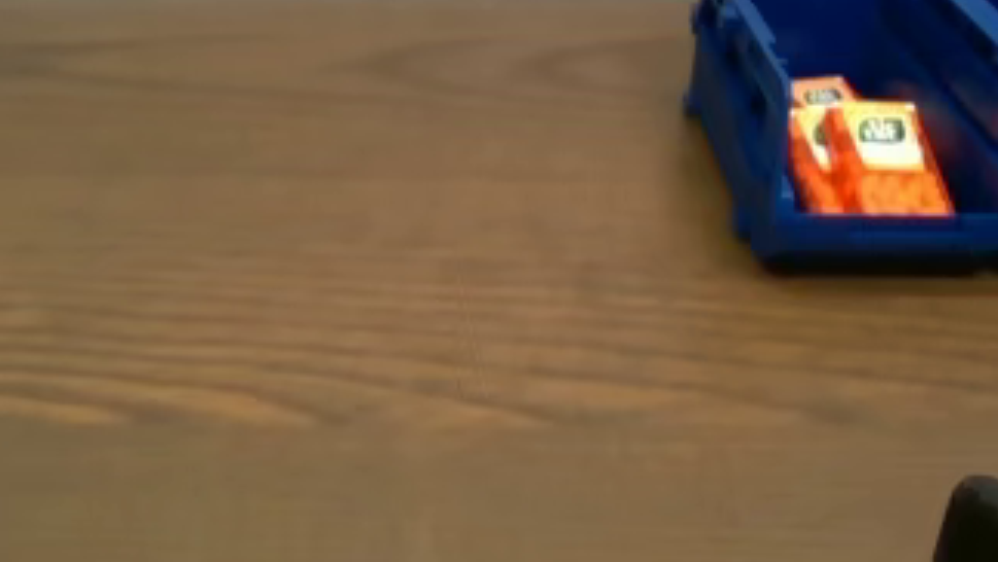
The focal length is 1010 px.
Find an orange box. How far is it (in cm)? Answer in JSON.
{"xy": [882, 159], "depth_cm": 38.3}
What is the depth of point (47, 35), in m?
0.561
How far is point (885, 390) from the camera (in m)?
0.332
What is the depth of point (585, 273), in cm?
38.4
